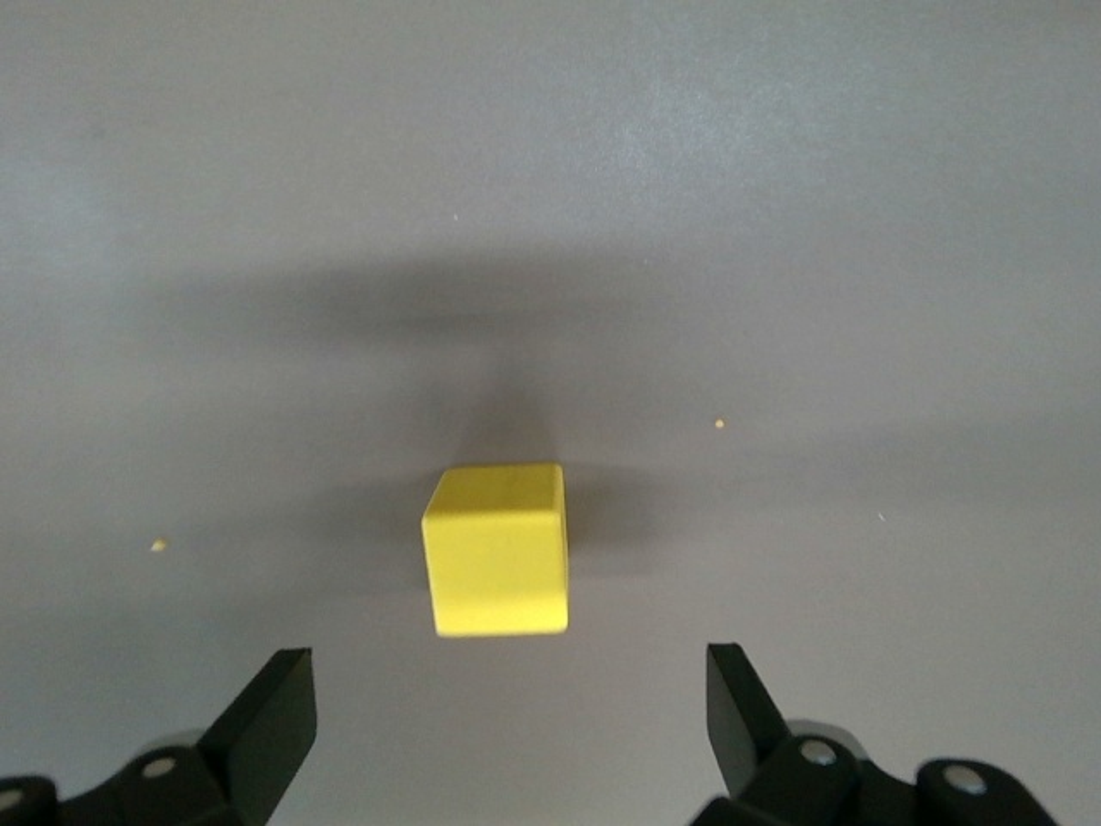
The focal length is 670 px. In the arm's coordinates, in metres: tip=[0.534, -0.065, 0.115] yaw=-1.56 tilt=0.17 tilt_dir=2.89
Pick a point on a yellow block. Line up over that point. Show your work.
Yellow block: pixel (498, 549)
Where the gripper would land: (530, 528)
Error right in the picture: about -0.012 m
Error up in the picture: about -0.008 m
Picture right, in the arm's axes = (cos(yaw), sin(yaw)) = (cos(-1.56), sin(-1.56)) = (0.011, -1.000)
Picture up, in the arm's axes = (-sin(yaw), cos(yaw)) = (1.000, 0.011)
Move = error right * picture right + error up * picture up = -0.012 * (0.011, -1.000) + (-0.008) * (1.000, 0.011) = (-0.008, 0.012) m
Goal = tip + move = (0.534, -0.065) + (-0.008, 0.012) = (0.526, -0.053) m
Length of the move = sqrt((-0.008)^2 + 0.012^2) = 0.014 m
Lined up before moving (within 0.02 m)? 0.014 < 0.02, so yes
